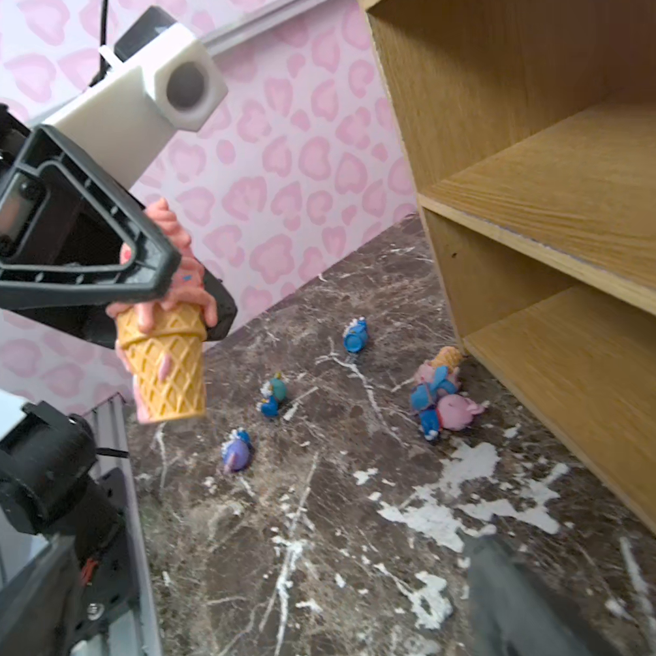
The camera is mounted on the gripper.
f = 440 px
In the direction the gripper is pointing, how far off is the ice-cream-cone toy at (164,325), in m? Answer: Roughly 0.067 m.
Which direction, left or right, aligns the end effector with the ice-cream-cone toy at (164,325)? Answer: Left.
